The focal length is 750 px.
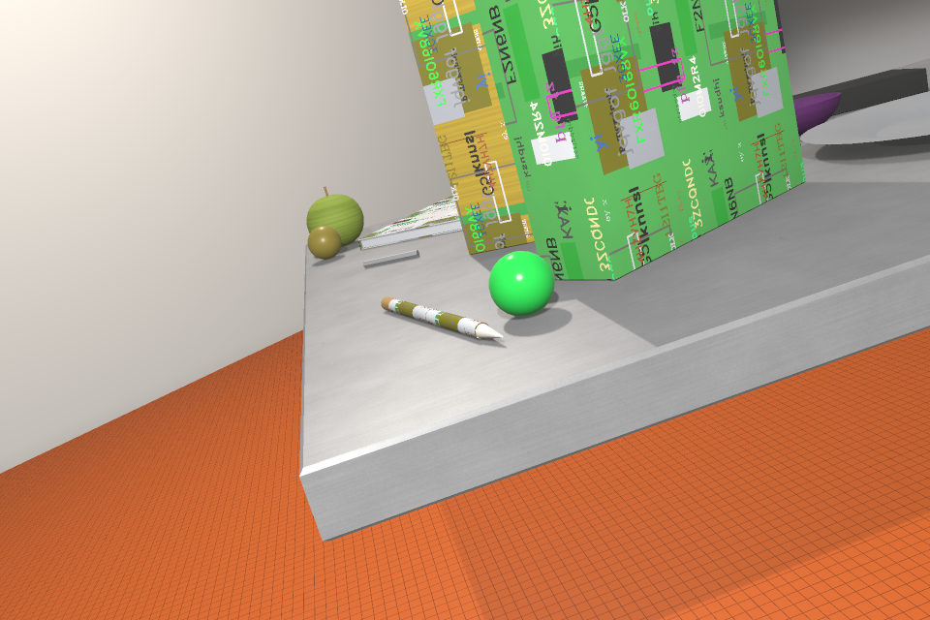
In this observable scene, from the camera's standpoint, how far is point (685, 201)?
41.8cm

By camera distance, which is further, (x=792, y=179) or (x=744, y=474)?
(x=744, y=474)

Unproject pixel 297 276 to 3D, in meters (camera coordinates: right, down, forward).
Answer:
(-0.858, -0.172, 3.851)

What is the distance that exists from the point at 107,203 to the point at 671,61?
3.231 meters

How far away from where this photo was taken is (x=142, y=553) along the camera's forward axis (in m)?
1.874

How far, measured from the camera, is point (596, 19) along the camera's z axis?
371mm

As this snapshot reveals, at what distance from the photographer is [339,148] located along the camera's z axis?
4.059 m

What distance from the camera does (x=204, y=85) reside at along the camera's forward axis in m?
3.509

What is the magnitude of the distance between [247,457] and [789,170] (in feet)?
6.918

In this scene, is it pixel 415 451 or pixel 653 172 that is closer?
pixel 415 451

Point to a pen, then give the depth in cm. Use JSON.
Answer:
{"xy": [441, 319], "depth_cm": 38.2}

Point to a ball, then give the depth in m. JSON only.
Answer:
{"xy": [325, 242], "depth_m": 0.746}

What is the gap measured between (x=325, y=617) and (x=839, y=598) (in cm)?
88.1

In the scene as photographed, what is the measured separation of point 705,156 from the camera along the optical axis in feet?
1.402

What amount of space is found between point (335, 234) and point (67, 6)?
3.011m

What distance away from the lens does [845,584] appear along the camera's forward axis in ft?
3.700

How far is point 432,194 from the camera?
4.552 metres

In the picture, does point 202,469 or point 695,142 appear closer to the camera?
point 695,142

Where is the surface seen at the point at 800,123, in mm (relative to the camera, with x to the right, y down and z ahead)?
(303, -168, 676)
